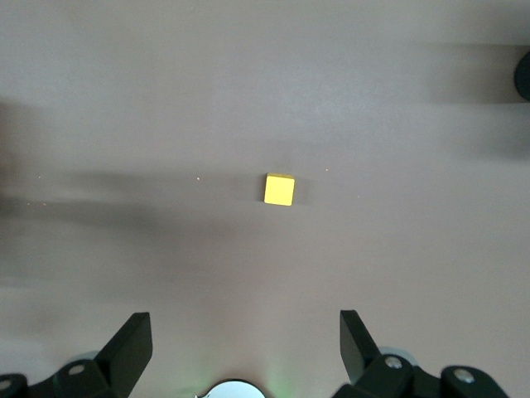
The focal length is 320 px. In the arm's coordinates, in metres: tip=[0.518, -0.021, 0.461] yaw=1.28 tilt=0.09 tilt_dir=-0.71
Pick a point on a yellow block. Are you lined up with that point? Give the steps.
Yellow block: at (280, 186)
Going straight down, the gripper lands at: (267, 187)
Gap right in the picture ≈ 0.023 m
Gap up in the picture ≈ 0.004 m
Picture right, in the arm's axes = (cos(yaw), sin(yaw)) = (cos(1.28), sin(1.28)) = (0.287, 0.958)
Picture up, in the arm's axes = (-sin(yaw), cos(yaw)) = (-0.958, 0.287)
Move = gap right * picture right + gap up * picture up = 0.023 * (0.287, 0.958) + 0.004 * (-0.958, 0.287) = (0.003, 0.023) m
Goal = tip + move = (0.518, -0.021) + (0.003, 0.023) = (0.521, 0.002) m
Length of the move = sqrt(0.003^2 + 0.023^2) = 0.023 m
Lined up (within 0.02 m)? 0.023 >= 0.02, so no
